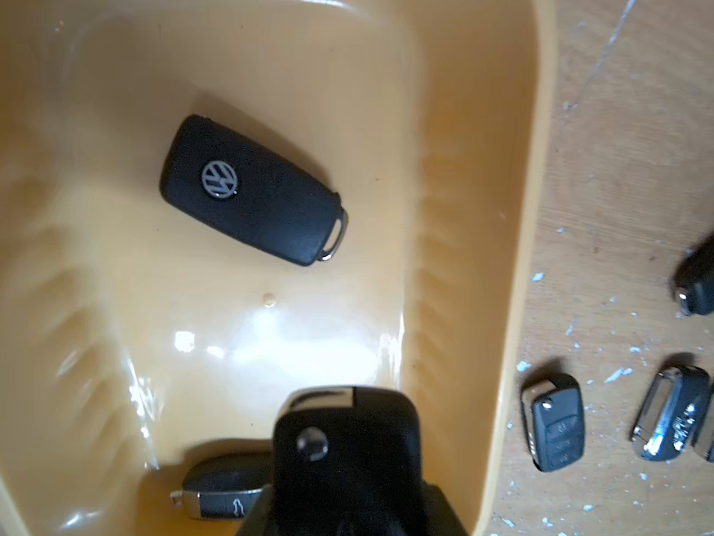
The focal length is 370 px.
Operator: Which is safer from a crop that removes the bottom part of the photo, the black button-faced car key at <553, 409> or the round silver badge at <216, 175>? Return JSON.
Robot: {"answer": "the round silver badge"}
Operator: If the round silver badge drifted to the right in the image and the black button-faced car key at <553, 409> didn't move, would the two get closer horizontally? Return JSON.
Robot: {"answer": "yes"}
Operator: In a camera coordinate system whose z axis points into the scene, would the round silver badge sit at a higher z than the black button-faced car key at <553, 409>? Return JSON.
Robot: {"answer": "no"}
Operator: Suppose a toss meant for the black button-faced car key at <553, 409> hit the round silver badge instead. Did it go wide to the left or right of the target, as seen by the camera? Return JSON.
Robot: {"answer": "left"}
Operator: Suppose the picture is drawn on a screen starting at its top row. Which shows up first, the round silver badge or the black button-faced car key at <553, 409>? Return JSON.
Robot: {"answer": "the round silver badge"}
